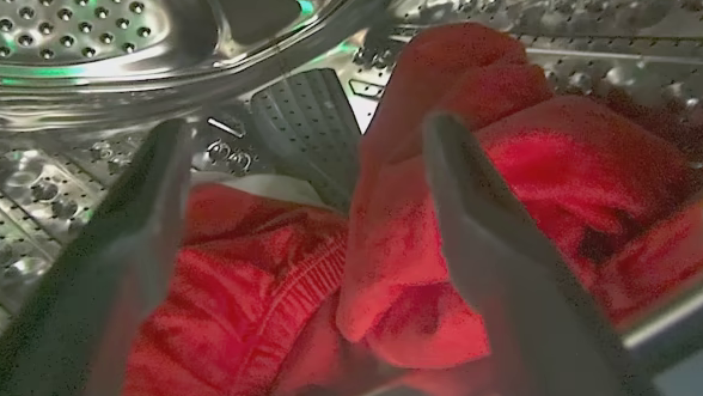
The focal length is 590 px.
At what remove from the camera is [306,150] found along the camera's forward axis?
35.6 centimetres

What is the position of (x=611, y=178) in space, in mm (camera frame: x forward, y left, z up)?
(187, -79, 6)

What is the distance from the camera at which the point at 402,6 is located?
401 mm

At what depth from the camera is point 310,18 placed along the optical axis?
407 millimetres

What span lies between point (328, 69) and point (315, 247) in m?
0.17

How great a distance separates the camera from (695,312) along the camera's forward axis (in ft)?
0.55

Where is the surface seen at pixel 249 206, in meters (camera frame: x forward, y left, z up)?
(0.305, 0.053, -0.004)

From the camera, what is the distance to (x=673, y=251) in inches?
6.92

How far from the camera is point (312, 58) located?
1.330 ft

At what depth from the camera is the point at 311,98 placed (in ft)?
1.26

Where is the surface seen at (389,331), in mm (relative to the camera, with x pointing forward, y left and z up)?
(220, -13, -46)

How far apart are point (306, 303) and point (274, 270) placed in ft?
0.08

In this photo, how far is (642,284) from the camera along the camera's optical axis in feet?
0.59

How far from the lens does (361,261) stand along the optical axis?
0.23m
